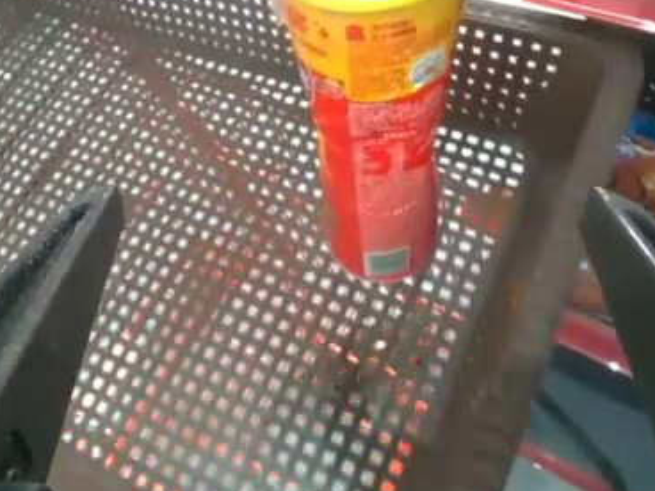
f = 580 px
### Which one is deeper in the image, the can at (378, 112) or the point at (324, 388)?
The point at (324, 388) is further.

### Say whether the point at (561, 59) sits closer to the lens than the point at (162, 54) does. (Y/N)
Y

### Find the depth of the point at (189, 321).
About 351 millimeters.

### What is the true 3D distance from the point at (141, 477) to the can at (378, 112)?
roughly 237 millimeters

